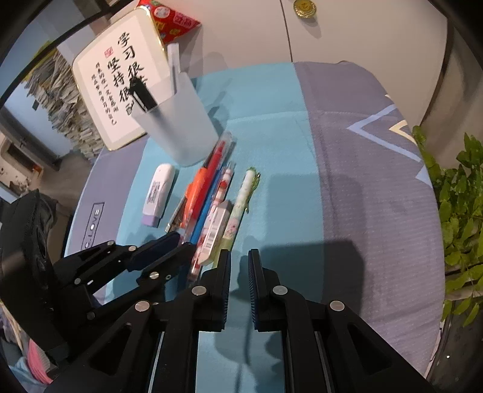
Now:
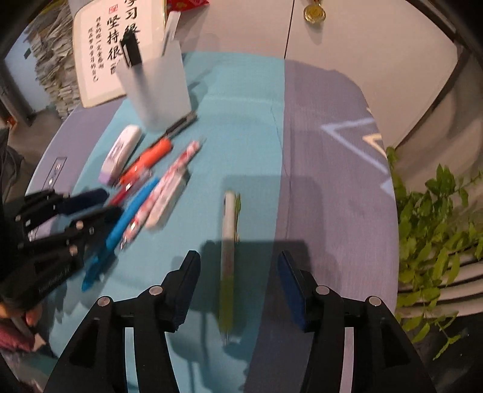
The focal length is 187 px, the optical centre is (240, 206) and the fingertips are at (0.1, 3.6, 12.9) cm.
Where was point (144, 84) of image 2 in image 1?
[164, 123]
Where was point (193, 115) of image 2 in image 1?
[222, 143]
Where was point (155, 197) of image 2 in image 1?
[205, 232]
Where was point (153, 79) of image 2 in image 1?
[172, 116]
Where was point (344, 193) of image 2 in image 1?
[382, 191]
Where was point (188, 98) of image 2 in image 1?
[212, 126]
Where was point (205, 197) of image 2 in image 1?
[252, 223]
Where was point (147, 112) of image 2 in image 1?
[174, 148]
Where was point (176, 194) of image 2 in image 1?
[223, 225]
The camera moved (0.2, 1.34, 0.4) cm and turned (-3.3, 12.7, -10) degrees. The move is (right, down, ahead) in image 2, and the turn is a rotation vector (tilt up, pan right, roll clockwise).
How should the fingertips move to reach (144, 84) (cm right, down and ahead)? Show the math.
Match in image 1: (164, 123)
Lens distortion: too large to triangulate
Depth ≈ 13.5 cm
Right of the camera ≈ -9.3 cm
Down from the camera ≈ -11.9 cm
From the fingertips = (right, down, depth) - fingertips = (-9.3, -11.9, 13.5) - (0.1, 3.6, 12.9) = (-9.4, -15.5, 0.6) cm
Between the fingers? no
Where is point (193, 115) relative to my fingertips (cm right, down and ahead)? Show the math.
Match in image 1: (222, 143)
Lens distortion: too large to triangulate
Depth ≈ 20.0 cm
Right of the camera ≈ -5.5 cm
Down from the camera ≈ -10.9 cm
From the fingertips = (right, down, depth) - fingertips = (-5.5, -10.9, 20.0) - (0.1, 3.6, 12.9) = (-5.6, -14.5, 7.1) cm
Between the fingers? no
